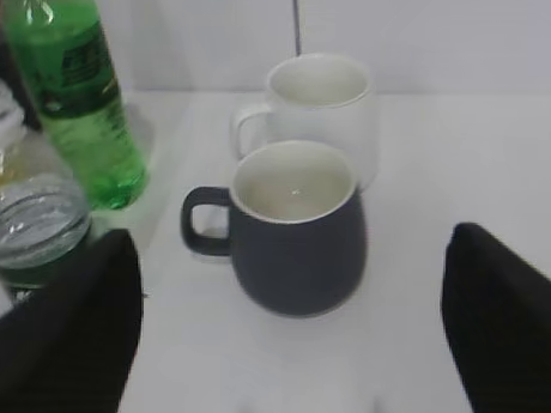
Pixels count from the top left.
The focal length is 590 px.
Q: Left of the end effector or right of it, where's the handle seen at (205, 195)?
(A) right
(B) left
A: B
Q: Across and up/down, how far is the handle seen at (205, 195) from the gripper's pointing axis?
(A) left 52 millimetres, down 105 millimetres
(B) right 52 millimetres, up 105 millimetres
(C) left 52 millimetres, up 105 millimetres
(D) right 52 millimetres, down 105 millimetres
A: A
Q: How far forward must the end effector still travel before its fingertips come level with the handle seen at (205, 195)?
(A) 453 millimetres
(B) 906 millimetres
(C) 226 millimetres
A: C
